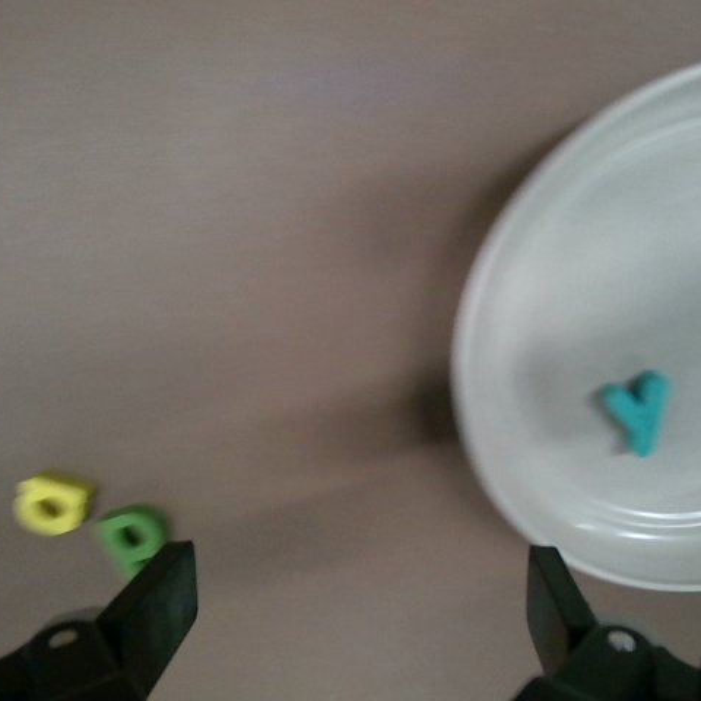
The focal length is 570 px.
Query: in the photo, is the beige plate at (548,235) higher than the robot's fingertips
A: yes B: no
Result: A
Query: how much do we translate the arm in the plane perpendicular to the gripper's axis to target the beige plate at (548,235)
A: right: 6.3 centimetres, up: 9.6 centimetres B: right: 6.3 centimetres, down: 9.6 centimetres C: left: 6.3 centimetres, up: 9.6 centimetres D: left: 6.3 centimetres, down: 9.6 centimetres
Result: A
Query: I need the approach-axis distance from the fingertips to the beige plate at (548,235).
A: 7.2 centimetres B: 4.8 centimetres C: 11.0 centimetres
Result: B
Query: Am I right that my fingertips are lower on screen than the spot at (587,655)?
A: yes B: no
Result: B
